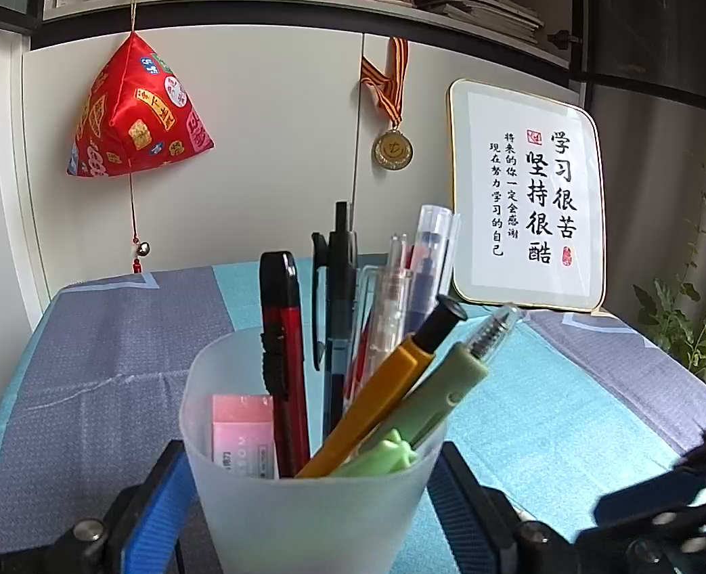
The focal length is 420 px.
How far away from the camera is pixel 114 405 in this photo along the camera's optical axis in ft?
0.707

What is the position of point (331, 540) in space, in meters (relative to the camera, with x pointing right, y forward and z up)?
(-0.004, 0.090, -0.063)

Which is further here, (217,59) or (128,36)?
(217,59)

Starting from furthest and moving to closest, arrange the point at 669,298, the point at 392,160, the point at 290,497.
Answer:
the point at 392,160 → the point at 669,298 → the point at 290,497

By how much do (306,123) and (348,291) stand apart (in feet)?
1.802

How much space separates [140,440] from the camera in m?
0.194

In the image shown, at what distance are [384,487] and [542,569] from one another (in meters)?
0.041

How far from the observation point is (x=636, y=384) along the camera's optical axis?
0.964 ft

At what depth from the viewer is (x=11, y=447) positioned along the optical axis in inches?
6.48

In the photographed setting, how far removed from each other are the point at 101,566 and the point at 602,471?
259 millimetres

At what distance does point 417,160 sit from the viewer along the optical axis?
2.293 ft

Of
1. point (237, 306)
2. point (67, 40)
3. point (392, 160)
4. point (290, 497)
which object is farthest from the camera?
point (392, 160)

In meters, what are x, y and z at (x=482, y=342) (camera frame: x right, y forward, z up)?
(0.031, 0.095, -0.012)

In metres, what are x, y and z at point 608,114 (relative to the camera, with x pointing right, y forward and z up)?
(0.590, 0.768, 0.417)

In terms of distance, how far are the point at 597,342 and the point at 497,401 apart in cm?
17.2

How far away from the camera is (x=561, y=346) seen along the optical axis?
0.340 metres

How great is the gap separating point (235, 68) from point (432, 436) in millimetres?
596

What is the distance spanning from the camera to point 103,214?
541 mm

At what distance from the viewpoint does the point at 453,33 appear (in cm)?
64.7

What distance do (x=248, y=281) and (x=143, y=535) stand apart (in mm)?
343

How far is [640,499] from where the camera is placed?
0.131m

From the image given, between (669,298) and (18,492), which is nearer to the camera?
(18,492)
